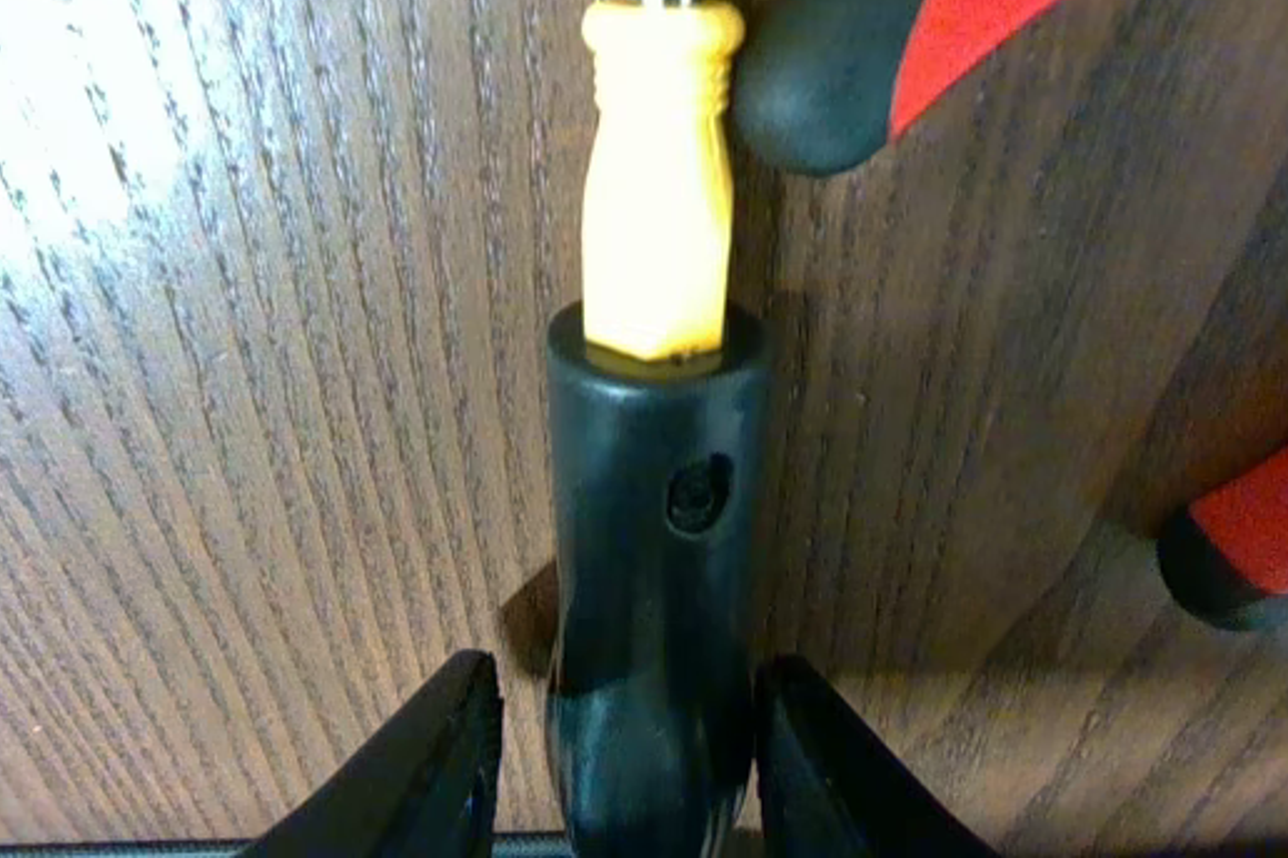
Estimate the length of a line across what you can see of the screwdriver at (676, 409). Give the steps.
Actual size ≈ 1.7 cm
Opposite edges: (550, 409), (762, 409)
Size in pixels = 762 − 550 = 212 px
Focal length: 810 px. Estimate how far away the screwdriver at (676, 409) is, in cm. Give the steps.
Depth = focal length × actual size / size in pixels = 810 × 1.7 / 212 = 6.5 cm
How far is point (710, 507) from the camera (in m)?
0.066
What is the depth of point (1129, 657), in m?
0.101
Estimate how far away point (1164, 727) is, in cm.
11.0
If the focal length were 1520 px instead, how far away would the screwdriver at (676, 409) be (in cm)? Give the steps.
Depth = focal length × actual size / size in pixels = 1520 × 1.7 / 212 = 12.2 cm
